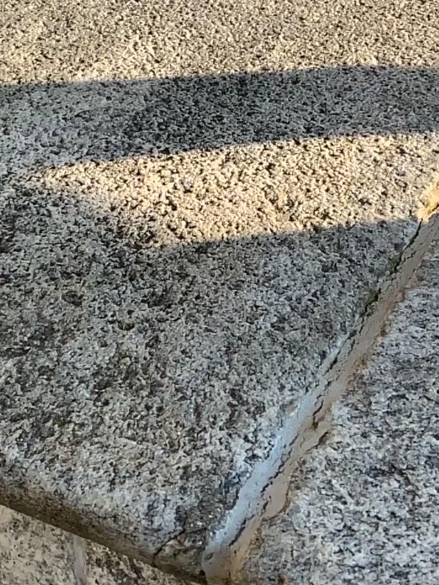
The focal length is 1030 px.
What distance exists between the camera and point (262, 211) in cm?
68

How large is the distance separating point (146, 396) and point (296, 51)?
439mm

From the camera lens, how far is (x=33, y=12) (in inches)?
38.7

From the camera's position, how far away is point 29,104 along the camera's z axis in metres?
0.82

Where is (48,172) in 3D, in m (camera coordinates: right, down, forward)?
(-0.12, -0.09, 0.73)

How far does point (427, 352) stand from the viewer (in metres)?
0.57

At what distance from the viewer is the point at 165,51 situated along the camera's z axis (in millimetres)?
894

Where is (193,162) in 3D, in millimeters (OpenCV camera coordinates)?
(-18, -93, 735)

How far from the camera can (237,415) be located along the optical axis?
53 cm

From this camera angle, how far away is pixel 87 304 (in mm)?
609

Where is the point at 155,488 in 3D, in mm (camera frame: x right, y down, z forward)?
(-30, 92, 496)

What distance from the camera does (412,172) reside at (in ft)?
2.34

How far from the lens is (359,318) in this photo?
1.94ft
